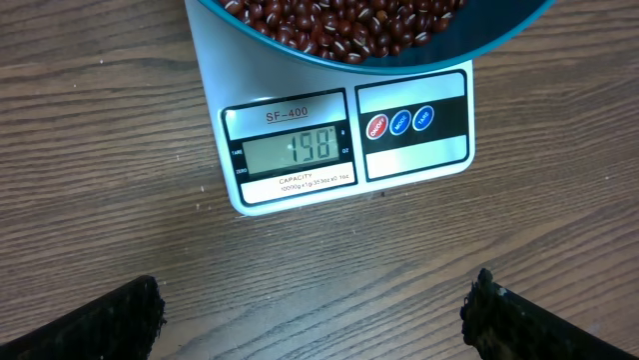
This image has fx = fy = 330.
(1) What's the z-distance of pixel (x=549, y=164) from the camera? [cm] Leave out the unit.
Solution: 23.2
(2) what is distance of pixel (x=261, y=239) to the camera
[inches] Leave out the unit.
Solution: 8.0
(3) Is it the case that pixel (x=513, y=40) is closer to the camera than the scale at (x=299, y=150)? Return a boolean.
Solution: False
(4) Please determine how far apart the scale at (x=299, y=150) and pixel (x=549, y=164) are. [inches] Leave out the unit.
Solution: 7.2
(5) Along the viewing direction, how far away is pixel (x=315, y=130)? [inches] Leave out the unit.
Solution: 7.2
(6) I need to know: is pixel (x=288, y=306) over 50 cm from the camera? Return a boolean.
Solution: False
